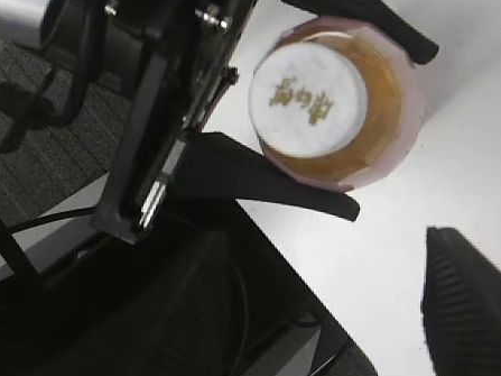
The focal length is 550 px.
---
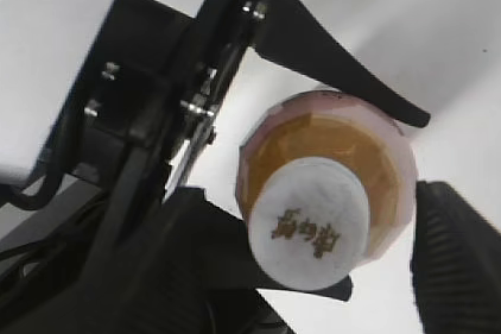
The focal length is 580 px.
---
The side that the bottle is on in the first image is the right.
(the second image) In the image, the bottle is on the right.
